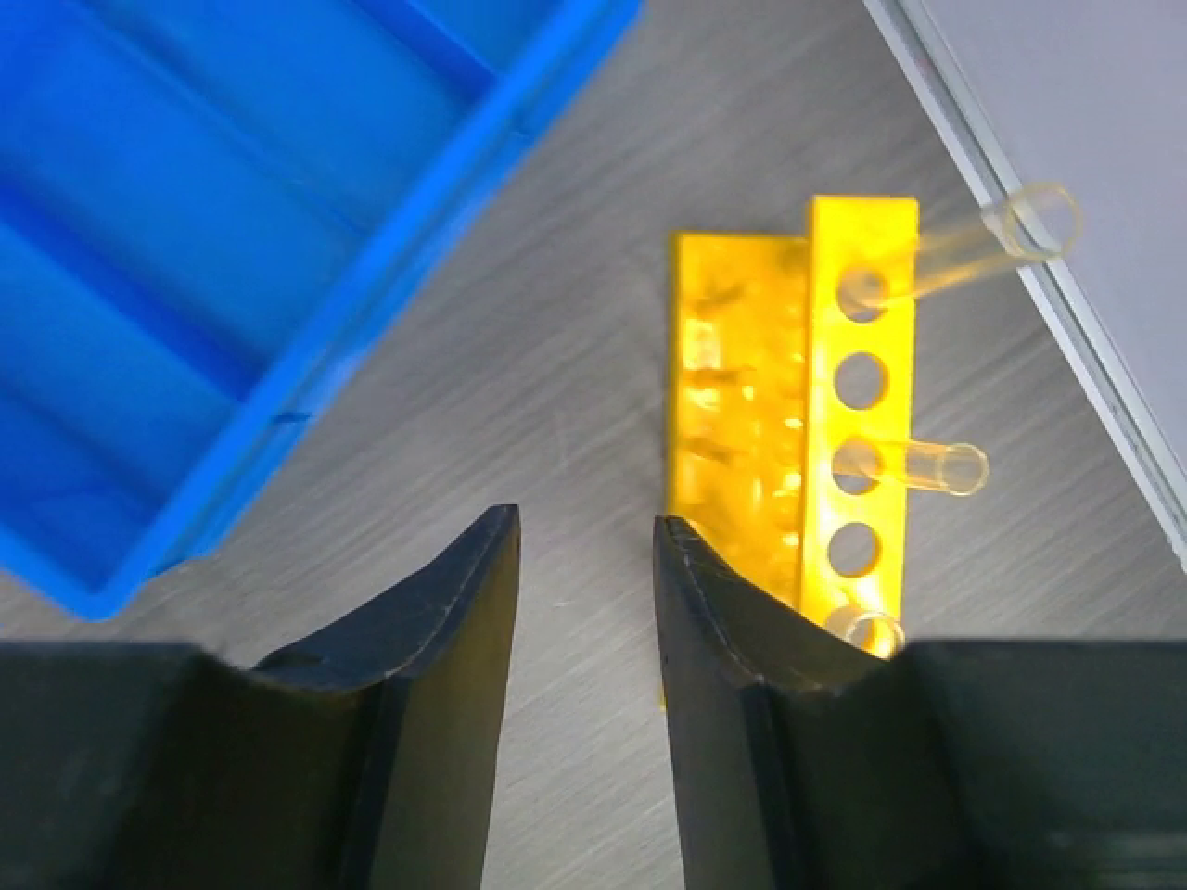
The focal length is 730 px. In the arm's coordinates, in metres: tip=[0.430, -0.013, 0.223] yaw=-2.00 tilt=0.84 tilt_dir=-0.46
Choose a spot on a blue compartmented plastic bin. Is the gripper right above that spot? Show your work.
Blue compartmented plastic bin: at (236, 177)
Where the gripper would land: (574, 465)
Gap right in the image ≈ -0.158 m
Gap up in the image ≈ 0.133 m
Image right, in the arm's axes = (cos(yaw), sin(yaw)) = (cos(-2.00), sin(-2.00)) = (-0.416, -0.909)
Image up, in the arm's axes = (-sin(yaw), cos(yaw)) = (0.909, -0.416)
Move = gap right × image right + gap up × image up = -0.158 × (-0.416, -0.909) + 0.133 × (0.909, -0.416) = (0.187, 0.088) m
New position = tip + move = (0.430, -0.013) + (0.187, 0.088) = (0.617, 0.075) m
Distance to move = √(0.187² + 0.088²) = 0.207 m
Lined up (within 0.02 m)? 0.207 ≥ 0.02, so no
